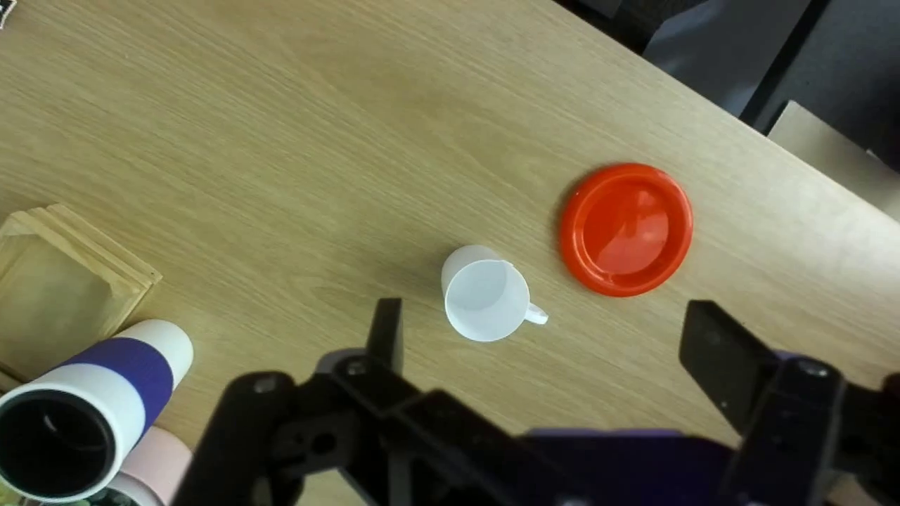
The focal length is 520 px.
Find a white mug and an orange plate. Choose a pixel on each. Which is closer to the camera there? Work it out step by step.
White mug: at (489, 306), depth ≈ 44.5 cm
Orange plate: at (626, 227), depth ≈ 52.0 cm
Comparison: 44.5 < 52.0
Closer: white mug
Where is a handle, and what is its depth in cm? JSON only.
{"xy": [536, 315], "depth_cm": 45.4}
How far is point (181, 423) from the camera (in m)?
0.519
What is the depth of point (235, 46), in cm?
45.4
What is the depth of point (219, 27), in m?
0.449
